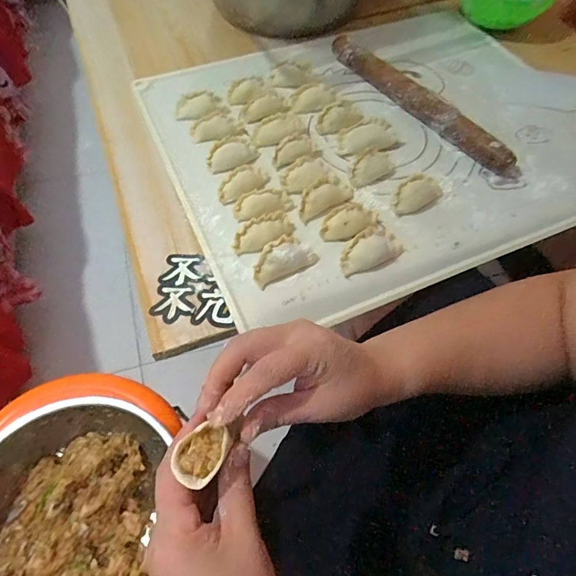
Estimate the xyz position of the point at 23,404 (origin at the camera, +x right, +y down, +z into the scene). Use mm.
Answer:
(-331, 145, 531)

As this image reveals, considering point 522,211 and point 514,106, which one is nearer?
point 522,211

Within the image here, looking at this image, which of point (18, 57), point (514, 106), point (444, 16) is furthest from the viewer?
point (18, 57)

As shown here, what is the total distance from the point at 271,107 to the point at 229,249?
204 mm

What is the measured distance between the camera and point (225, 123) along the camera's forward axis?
0.48 metres

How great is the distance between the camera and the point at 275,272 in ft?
1.24

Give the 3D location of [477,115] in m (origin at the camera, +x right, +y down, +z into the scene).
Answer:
(0.230, -0.209, 0.513)

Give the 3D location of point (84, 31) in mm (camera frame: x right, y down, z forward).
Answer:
(-277, -348, 578)

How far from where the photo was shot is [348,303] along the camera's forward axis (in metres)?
0.38

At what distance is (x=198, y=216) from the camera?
1.375 ft

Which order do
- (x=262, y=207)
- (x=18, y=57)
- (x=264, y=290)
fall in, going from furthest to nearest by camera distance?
(x=18, y=57), (x=262, y=207), (x=264, y=290)

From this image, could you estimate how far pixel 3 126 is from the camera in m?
1.01

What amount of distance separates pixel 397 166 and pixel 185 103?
0.25m

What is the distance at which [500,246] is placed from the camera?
41.7cm

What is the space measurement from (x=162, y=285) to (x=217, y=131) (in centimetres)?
20.0

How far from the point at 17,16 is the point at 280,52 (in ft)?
4.12

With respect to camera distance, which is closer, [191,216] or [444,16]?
[191,216]

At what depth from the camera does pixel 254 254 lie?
395 mm

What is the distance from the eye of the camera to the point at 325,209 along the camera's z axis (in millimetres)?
424

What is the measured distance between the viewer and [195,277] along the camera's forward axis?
0.39 m

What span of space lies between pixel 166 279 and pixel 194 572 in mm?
233

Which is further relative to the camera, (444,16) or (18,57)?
(18,57)

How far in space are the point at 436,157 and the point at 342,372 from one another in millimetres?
317
